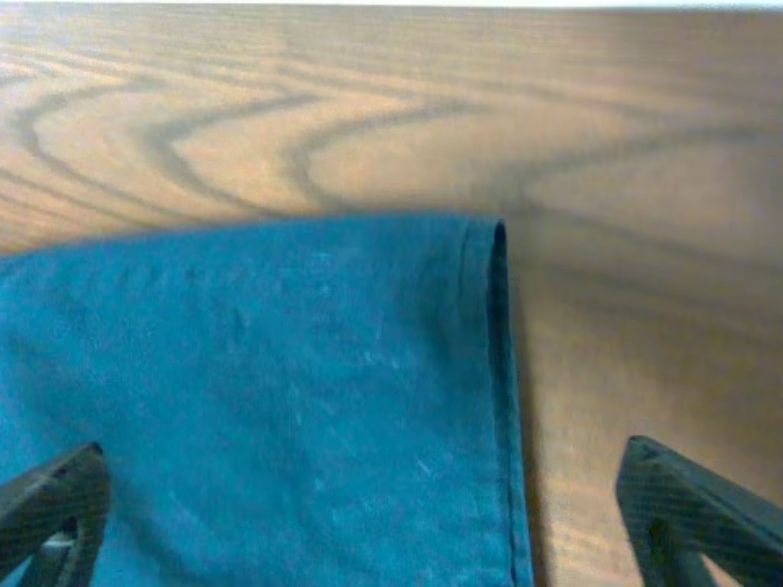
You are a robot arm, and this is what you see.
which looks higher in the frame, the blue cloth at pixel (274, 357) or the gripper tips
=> the blue cloth at pixel (274, 357)
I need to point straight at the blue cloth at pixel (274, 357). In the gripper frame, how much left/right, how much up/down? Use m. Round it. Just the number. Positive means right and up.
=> -0.04, -0.06
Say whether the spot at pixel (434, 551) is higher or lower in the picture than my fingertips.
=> lower
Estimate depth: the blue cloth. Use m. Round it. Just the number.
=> 0.25
